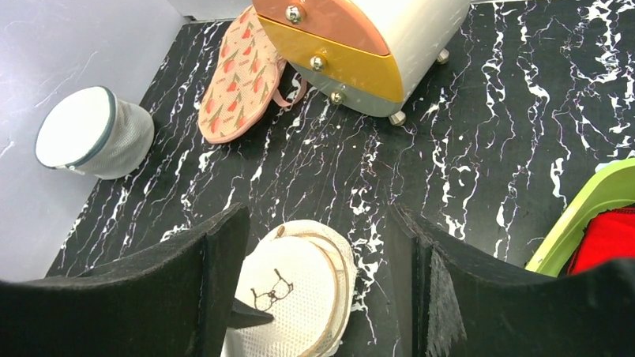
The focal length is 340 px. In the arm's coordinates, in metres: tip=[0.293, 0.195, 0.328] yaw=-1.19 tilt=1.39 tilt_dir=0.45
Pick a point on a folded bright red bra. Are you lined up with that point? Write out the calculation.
Folded bright red bra: pixel (628, 235)
Spot straight below the gripper: (419, 300)
Gap right in the image ≈ 0.211 m
Gap up in the image ≈ 0.039 m
Image right, in the arm's axes = (cos(yaw), sin(yaw)) = (cos(-1.19), sin(-1.19)) = (0.372, -0.928)
Image up, in the arm's axes = (-sin(yaw), cos(yaw)) = (0.928, 0.372)
Move = gap right × image right + gap up × image up = 0.211 × (0.372, -0.928) + 0.039 × (0.928, 0.372) = (0.115, -0.181) m
Target = tip + move = (0.293, 0.195) + (0.115, -0.181) = (0.408, 0.014) m
Length of the move = √(0.115² + (-0.181)²) = 0.214 m
Lined up (within 0.02 m)? 0.214 ≥ 0.02, so no
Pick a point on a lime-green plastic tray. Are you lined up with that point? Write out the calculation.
Lime-green plastic tray: pixel (600, 187)
Spot straight below the gripper: (419, 300)
Gap right in the image ≈ 0.195 m
Gap up in the image ≈ 0.081 m
Image right, in the arm's axes = (cos(yaw), sin(yaw)) = (cos(-1.19), sin(-1.19)) = (0.372, -0.928)
Image up, in the arm's axes = (-sin(yaw), cos(yaw)) = (0.928, 0.372)
Move = gap right × image right + gap up × image up = 0.195 × (0.372, -0.928) + 0.081 × (0.928, 0.372) = (0.148, -0.151) m
Target = tip + move = (0.293, 0.195) + (0.148, -0.151) = (0.441, 0.044) m
Length of the move = √(0.148² + (-0.151)²) = 0.211 m
Lined up (within 0.02 m)? 0.211 ≥ 0.02, so no
